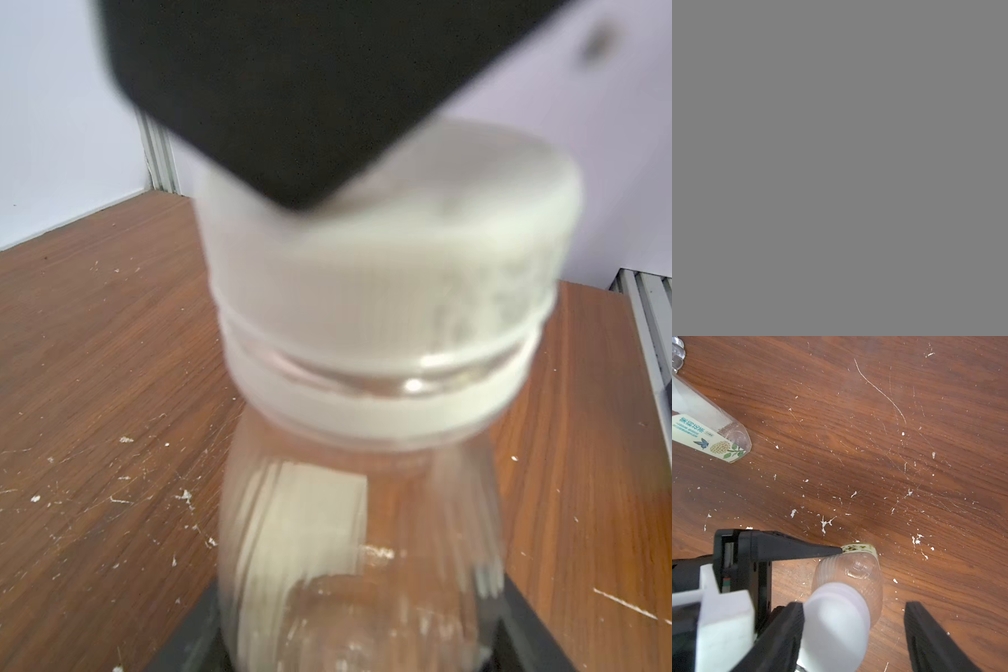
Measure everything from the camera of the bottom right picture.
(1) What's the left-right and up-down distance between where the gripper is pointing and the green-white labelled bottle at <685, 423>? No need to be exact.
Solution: 20 centimeters left, then 7 centimeters up.
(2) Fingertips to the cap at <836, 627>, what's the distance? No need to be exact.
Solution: 1 centimeter.
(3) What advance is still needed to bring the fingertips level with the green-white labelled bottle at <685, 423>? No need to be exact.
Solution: 19 centimeters.
